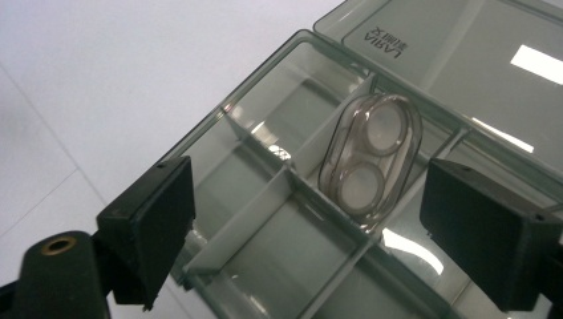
The distance from the camera to the open compartment box at pixel (279, 200) is 0.15 m.
In camera coordinates, the surface at (61, 198) has a depth of 0.19 m.
Relative to the camera, the surface at (554, 130) sits at a depth of 0.16 m.
The open compartment box at pixel (279, 200) and the surface at (124, 273) are 0.10 m apart.
The surface at (195, 16) is at a depth of 0.23 m.
The surface at (246, 110) has a depth from the camera of 0.18 m.
Of the pair the surface at (514, 105) and the surface at (124, 273), the one farther out is the surface at (514, 105).
In this image, the depth of the surface at (372, 205) is roughly 0.13 m.
